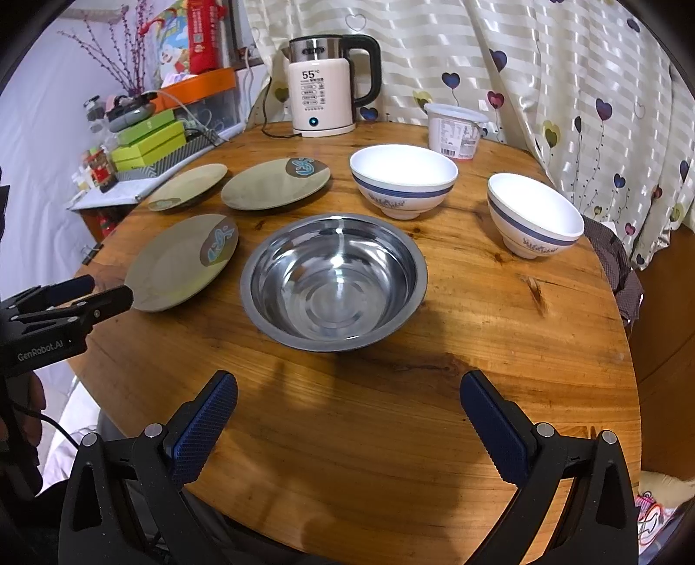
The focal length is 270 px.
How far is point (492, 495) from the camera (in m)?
0.109
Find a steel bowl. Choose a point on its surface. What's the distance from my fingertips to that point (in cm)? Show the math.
Where the fingertips would meet: at (349, 368), depth ≈ 12.9 cm
Steel bowl: at (333, 280), depth ≈ 22.0 cm
Forward = object depth - fingertip depth = 22.0 - 12.9 = 9.1 cm
Right of the fingertips ≈ -1.2 cm
Down from the fingertips ≈ -4.8 cm
Distance = sqrt(forward^2 + right^2 + down^2) = sqrt(9.1^2 + (-1.2)^2 + (-4.8)^2) = 10.4 cm
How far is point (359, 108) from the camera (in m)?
0.568
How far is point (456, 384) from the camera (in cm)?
16.1
